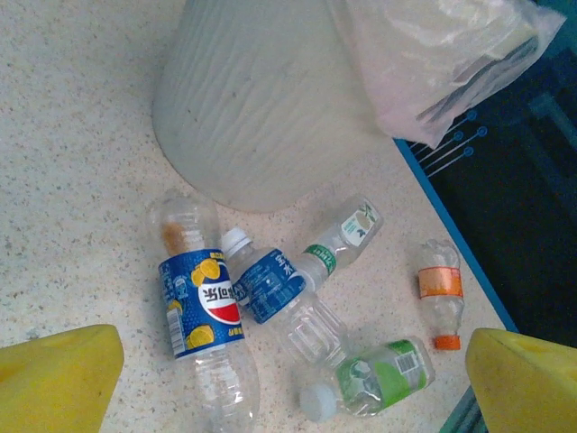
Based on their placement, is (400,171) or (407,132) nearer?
(407,132)

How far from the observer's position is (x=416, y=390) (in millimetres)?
365

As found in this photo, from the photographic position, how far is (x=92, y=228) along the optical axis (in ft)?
1.00

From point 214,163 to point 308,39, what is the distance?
0.524 ft

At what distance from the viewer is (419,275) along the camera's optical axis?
1.715 feet

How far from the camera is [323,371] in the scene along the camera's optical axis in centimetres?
31.4

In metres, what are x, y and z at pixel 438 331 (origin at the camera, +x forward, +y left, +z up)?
(0.490, -0.211, -0.162)

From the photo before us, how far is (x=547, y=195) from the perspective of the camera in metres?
0.60

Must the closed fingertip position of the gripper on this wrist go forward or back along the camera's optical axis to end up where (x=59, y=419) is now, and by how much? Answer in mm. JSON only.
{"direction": "back", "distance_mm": 22}

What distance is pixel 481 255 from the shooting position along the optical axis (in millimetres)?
693

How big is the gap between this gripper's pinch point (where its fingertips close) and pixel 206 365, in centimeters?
19.4

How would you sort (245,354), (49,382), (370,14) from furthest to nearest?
(245,354) → (370,14) → (49,382)

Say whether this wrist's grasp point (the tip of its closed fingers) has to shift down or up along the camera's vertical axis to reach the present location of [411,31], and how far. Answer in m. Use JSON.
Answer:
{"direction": "up", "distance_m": 0.139}

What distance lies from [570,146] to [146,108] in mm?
643

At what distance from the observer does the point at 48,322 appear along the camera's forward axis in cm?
25.6

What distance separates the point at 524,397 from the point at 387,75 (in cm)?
20.0

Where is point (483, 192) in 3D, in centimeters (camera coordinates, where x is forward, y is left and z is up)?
(67.1, -37.6, 4.5)

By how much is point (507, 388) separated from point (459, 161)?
69.4 cm

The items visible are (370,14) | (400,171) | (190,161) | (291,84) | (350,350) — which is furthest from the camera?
(400,171)

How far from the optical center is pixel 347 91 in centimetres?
24.4

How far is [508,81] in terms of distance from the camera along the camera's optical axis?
0.27m

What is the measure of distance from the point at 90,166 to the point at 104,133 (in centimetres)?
4.4

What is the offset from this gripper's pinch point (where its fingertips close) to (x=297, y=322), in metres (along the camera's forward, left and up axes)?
(0.219, -0.007, -0.060)

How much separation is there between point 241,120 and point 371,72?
0.12 meters

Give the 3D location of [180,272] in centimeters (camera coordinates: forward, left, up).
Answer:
(27.8, 8.5, -4.5)

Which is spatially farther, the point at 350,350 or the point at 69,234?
the point at 350,350

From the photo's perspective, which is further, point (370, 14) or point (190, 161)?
point (190, 161)
